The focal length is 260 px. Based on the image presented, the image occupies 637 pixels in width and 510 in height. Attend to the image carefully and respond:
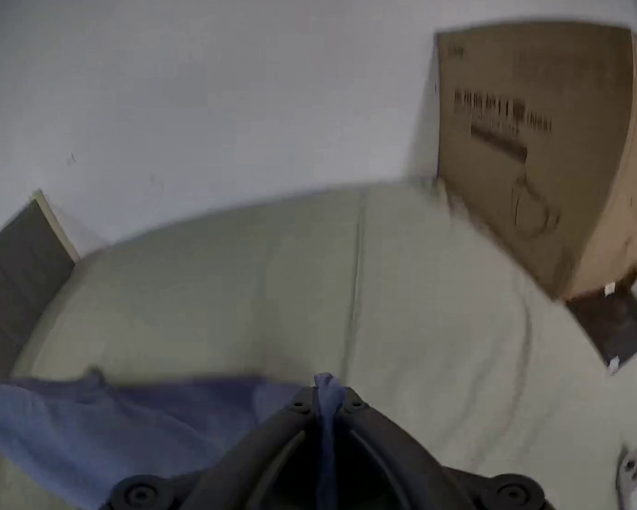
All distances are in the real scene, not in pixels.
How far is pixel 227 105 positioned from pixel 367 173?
0.48m

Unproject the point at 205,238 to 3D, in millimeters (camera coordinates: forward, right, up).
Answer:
(689, -317, 51)

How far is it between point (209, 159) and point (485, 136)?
76.2cm

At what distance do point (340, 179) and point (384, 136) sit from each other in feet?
0.65

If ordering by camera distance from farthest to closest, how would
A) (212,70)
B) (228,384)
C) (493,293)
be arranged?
(212,70), (493,293), (228,384)

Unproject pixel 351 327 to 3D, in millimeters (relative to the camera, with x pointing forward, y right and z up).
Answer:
(378, 50, -108)

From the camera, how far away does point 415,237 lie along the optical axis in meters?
0.54

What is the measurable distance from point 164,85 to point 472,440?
1011mm

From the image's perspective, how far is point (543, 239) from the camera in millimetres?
367

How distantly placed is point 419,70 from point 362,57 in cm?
17.3

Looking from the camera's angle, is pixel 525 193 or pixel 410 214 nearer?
pixel 525 193

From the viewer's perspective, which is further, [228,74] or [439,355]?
[228,74]

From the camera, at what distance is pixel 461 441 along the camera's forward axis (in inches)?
8.42

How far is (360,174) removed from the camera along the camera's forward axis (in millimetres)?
807

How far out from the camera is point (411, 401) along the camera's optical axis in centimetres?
27.0

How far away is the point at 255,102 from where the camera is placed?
25.63 inches

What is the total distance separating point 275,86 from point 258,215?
1.234ft

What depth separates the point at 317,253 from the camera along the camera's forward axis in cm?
54.1

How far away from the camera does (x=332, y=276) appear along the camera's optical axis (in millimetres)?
478

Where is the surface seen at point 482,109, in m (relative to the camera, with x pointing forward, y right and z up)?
(0.474, 0.378, 0.354)

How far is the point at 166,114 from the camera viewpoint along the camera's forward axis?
627 millimetres

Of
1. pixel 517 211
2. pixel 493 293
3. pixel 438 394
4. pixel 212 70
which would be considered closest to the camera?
pixel 438 394

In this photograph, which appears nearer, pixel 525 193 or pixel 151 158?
pixel 525 193
